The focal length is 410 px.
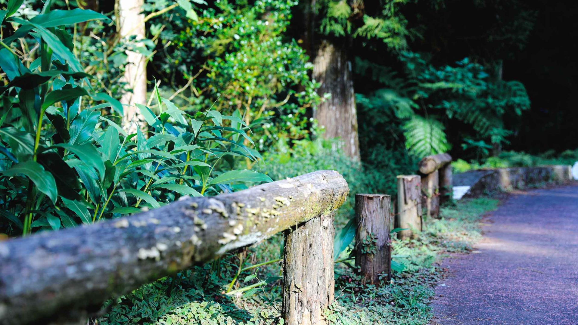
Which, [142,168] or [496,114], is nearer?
[142,168]

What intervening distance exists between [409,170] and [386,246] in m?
4.63

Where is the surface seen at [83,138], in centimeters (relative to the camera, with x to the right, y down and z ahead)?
(-101, -12, 204)

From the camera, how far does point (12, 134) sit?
1581mm

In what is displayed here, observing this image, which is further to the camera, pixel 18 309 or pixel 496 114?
pixel 496 114

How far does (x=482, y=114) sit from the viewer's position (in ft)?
30.3

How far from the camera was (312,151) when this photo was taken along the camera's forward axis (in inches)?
268

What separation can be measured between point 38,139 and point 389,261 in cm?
265

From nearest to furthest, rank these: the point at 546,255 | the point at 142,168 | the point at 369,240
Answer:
1. the point at 142,168
2. the point at 369,240
3. the point at 546,255

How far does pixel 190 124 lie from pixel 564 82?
15868 millimetres

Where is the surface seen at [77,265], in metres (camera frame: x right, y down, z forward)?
(-0.55, 0.27, 1.07)

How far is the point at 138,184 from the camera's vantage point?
248cm

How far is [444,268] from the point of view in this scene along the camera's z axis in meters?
3.82

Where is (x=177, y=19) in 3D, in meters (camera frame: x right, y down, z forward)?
(-1.61, -2.05, 5.96)

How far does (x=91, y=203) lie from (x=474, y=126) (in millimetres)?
8872

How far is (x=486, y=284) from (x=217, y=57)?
5.35 m

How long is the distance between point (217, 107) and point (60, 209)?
5.17m

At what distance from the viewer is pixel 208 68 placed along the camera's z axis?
703cm

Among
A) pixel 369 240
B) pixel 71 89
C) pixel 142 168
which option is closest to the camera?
pixel 71 89

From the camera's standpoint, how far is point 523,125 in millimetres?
15133

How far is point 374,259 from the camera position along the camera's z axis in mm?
3279

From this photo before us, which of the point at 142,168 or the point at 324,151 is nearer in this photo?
the point at 142,168

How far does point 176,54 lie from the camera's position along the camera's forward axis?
24.2 ft
